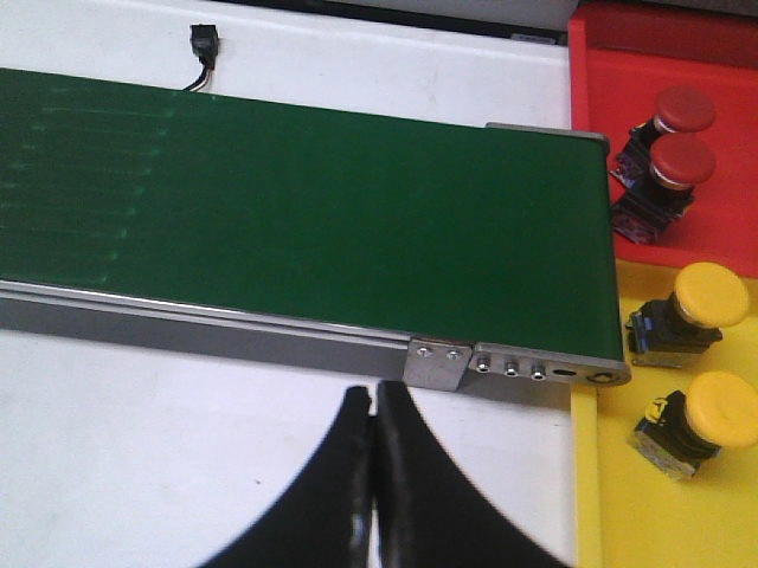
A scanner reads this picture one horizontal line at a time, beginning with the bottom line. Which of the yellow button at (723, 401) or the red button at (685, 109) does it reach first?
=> the yellow button
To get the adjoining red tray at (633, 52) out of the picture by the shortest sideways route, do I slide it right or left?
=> right
